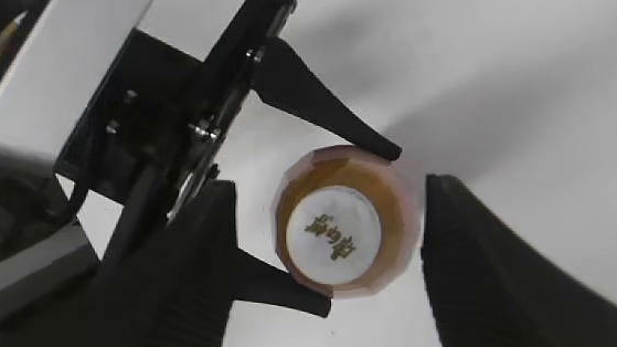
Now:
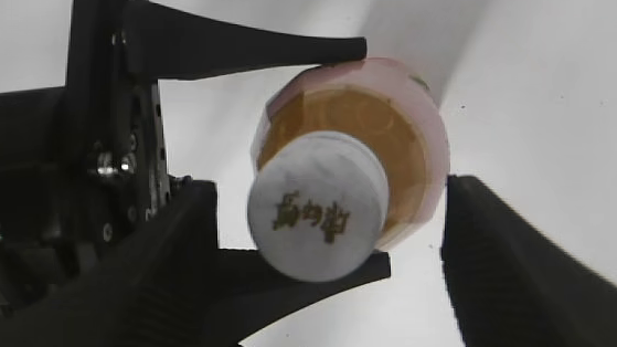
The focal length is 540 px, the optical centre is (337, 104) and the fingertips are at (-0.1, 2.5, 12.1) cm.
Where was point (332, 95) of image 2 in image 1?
[365, 172]
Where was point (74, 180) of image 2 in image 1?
[179, 125]
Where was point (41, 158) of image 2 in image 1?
[169, 98]
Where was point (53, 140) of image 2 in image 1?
[179, 91]
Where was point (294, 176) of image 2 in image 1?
[336, 207]
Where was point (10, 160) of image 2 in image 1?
[147, 87]
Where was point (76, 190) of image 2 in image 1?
[175, 132]
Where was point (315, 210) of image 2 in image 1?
[336, 234]
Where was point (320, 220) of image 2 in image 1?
[336, 242]
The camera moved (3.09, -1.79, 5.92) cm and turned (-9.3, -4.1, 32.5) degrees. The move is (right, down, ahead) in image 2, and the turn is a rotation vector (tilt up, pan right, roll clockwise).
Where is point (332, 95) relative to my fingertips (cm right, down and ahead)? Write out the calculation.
In image 1: (365, 172)
Lens distortion: small
Corrected for the turn = (365, 172) rotated by (9.3, 4.1, -32.5) degrees = (410, 52)
Disparity in x = 410 - 332 = 78 px
Pixels from centre = 410 - 337 = 73 px
Depth = (focal length * move right - pixels from centre * move ahead) / disparity = (540 * 3.09 - 73 * 5.92) / 78 = (1668.6 - 432.16) / 78 = 1236.44 / 78 = 15.9 cm
Right of the camera = (x - centre x) * depth / focal length = (332 - 337) * 15.9 / 540 = -0.1 cm
Down from the camera = (y - centre y) * depth / focal length = (95 - 104) * 15.9 / 540 = -0.3 cm
From the fingertips = (right, down, depth) - fingertips = (-0.1, -0.3, 15.9) - (-0.1, 2.5, 12.1) = (0.0, -2.8, 3.8) cm
Between the fingers? no
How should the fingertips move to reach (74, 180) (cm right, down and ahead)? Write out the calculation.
In image 1: (179, 125)
Lens distortion: small
Corrected for the turn = (179, 125) rotated by (9.3, 4.1, -32.5) degrees = (230, 112)
Disparity in x = 230 - 74 = 156 px
Pixels from centre = 230 - 337 = -107 px
Depth = (focal length * move right - pixels from centre * move ahead) / disparity = (540 * 3.09 - (-107) * 5.92) / 156 = (1668.6 - (-633.44)) / 156 = 2302.04 / 156 = 14.8 cm
Right of the camera = (x - centre x) * depth / focal length = (74 - 337) * 14.8 / 540 = -7.2 cm
Down from the camera = (y - centre y) * depth / focal length = (180 - 104) * 14.8 / 540 = 2.1 cm
From the fingertips = (right, down, depth) - fingertips = (-7.2, 2.1, 14.8) - (-0.1, 2.5, 12.1) = (-7.1, -0.4, 2.7) cm
Between the fingers? no
